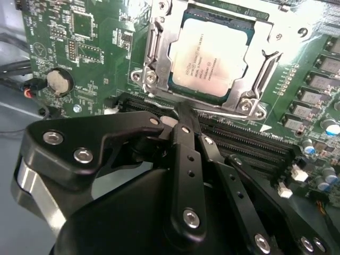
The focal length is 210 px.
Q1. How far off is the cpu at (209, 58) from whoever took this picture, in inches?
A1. 5.3 in.

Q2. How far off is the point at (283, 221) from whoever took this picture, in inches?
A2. 3.5 in.

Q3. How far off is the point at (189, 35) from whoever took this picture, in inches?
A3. 5.1 in.

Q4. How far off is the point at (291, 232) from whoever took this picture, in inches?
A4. 3.2 in.

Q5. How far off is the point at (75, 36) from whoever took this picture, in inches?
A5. 6.2 in.

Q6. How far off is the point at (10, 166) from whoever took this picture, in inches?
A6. 6.0 in.

